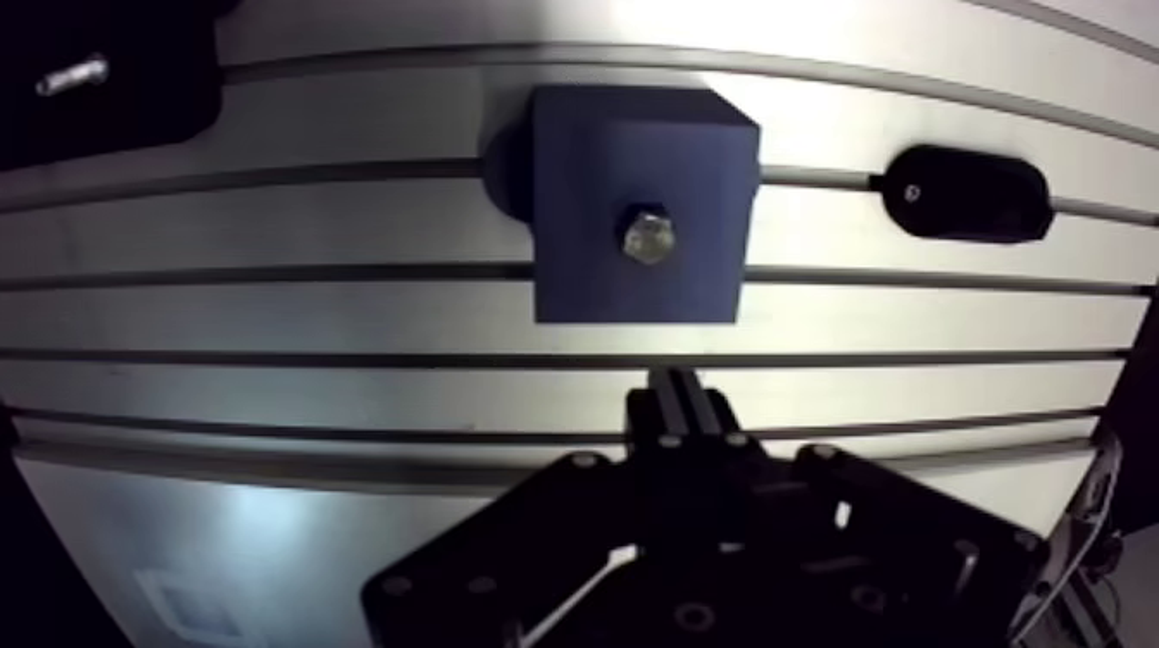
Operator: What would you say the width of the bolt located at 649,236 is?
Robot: Somewhere near 1.6cm.
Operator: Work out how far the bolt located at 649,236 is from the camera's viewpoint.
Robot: The camera is 21.3cm from the bolt located at 649,236.
